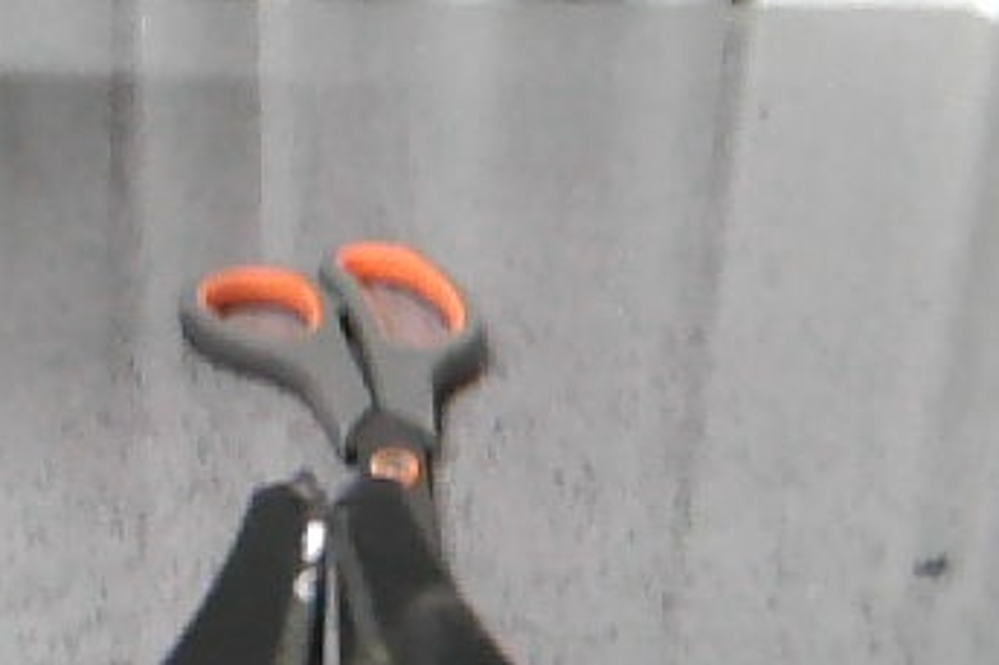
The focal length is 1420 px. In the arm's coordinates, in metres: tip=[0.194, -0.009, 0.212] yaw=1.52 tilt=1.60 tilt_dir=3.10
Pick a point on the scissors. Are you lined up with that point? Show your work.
Scissors: at (344, 329)
Going straight down, the gripper lands: below the picture
Error right in the picture ≈ 0.005 m
Error up in the picture ≈ 0.252 m
Picture right, in the arm's axes = (cos(yaw), sin(yaw)) = (cos(1.52), sin(1.52)) = (0.051, 0.999)
Picture up, in the arm's axes = (-sin(yaw), cos(yaw)) = (-0.999, 0.051)
Move = error right · picture right + error up · picture up = 0.005 · (0.051, 0.999) + 0.252 · (-0.999, 0.051) = (-0.251, 0.018) m
Goal = tip + move = (0.194, -0.009) + (-0.251, 0.018) = (-0.057, 0.009) m
Distance to move = √((-0.251)² + 0.018²) = 0.252 m
Lined up (within 0.02 m)? 0.252 ≥ 0.02, so no
